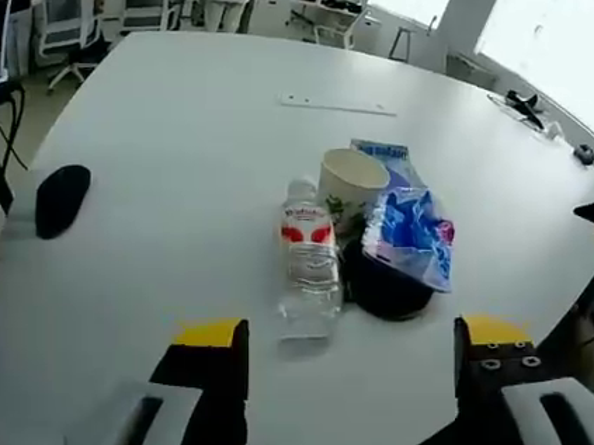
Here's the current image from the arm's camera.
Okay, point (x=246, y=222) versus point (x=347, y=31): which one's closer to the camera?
point (x=246, y=222)

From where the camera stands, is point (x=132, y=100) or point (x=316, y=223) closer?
point (x=316, y=223)

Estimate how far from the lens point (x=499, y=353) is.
approx. 70 mm

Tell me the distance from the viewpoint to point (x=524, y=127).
approx. 1029 mm

